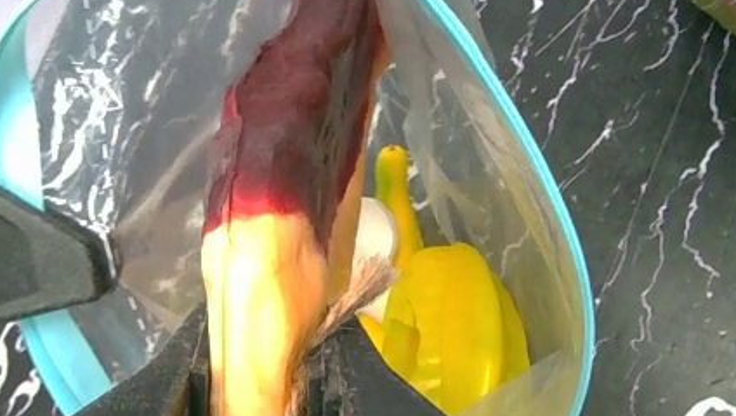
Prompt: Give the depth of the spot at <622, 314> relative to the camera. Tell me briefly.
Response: Somewhere near 353 mm.

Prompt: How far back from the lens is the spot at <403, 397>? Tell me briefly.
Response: Approximately 94 mm.

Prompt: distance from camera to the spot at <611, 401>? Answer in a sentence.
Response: The camera is 343 mm from the spot at <611, 401>.

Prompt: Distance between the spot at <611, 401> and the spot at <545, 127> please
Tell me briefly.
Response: 141 mm

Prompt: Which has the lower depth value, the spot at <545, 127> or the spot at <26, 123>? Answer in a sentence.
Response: The spot at <26, 123> is nearer the lens.

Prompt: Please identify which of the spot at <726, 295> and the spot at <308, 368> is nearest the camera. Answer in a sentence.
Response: It looks like the spot at <308, 368> is nearer.

